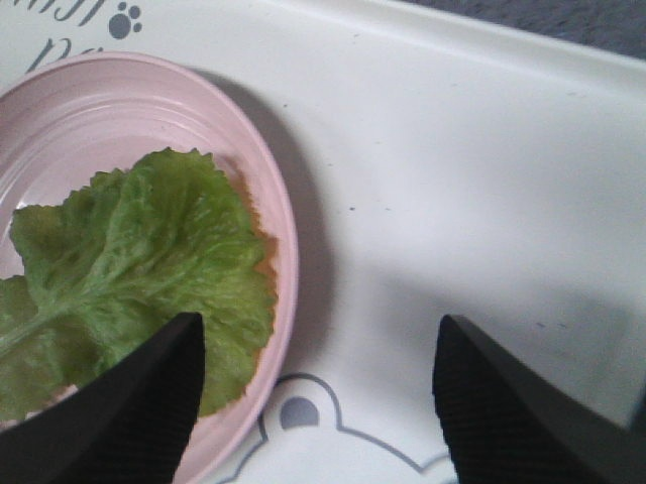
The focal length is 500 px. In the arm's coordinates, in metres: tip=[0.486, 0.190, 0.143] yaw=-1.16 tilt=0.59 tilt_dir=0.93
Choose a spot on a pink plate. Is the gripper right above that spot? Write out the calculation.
Pink plate: at (86, 115)
Spot straight below the gripper: (385, 328)
Gap right in the picture ≈ -0.153 m
Gap up in the picture ≈ 0.102 m
Picture right, in the arm's axes = (cos(yaw), sin(yaw)) = (cos(-1.16), sin(-1.16)) = (0.399, -0.917)
Picture up, in the arm's axes = (-sin(yaw), cos(yaw)) = (0.917, 0.399)
Move = gap right · picture right + gap up · picture up = -0.153 · (0.399, -0.917) + 0.102 · (0.917, 0.399) = (0.032, 0.181) m
Target = tip + move = (0.486, 0.190) + (0.032, 0.181) = (0.518, 0.371) m
Distance to move = √(0.032² + 0.181²) = 0.184 m
Lined up (within 0.02 m)? 0.184 ≥ 0.02, so no
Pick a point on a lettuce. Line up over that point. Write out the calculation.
Lettuce: at (153, 242)
Spot straight below the gripper: (385, 328)
Gap right in the picture ≈ -0.092 m
Gap up in the picture ≈ 0.034 m
Picture right, in the arm's axes = (cos(yaw), sin(yaw)) = (cos(-1.16), sin(-1.16)) = (0.399, -0.917)
Picture up, in the arm's axes = (-sin(yaw), cos(yaw)) = (0.917, 0.399)
Move = gap right · picture right + gap up · picture up = -0.092 · (0.399, -0.917) + 0.034 · (0.917, 0.399) = (-0.006, 0.098) m
Target = tip + move = (0.486, 0.190) + (-0.006, 0.098) = (0.480, 0.288) m
Distance to move = √((-0.006)² + 0.098²) = 0.098 m
Lined up before the move (within 0.02 m)? 0.098 ≥ 0.02, so no
